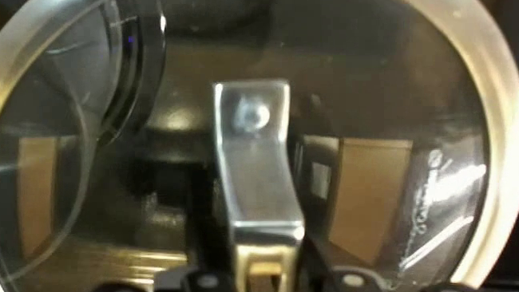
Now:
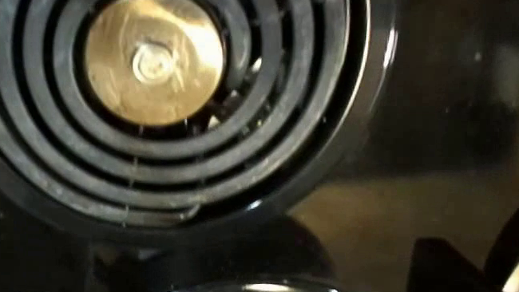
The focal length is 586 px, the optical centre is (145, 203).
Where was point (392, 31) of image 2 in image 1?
out of view
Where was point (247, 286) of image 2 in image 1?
out of view
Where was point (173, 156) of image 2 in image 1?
out of view
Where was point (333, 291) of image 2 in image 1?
out of view
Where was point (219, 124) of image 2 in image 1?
out of view
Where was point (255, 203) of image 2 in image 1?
out of view
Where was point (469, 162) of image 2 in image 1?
out of view
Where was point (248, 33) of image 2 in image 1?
out of view
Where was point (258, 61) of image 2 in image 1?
out of view
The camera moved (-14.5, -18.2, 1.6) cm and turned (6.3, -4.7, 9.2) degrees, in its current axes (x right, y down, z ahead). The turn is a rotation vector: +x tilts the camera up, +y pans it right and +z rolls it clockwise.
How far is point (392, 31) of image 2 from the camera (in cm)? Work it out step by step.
Same point in image 1: out of view, so can't triangulate
Depth ≈ 22.6 cm
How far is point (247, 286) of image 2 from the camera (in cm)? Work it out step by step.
Same point in image 1: out of view, so can't triangulate
Depth ≈ 29.4 cm
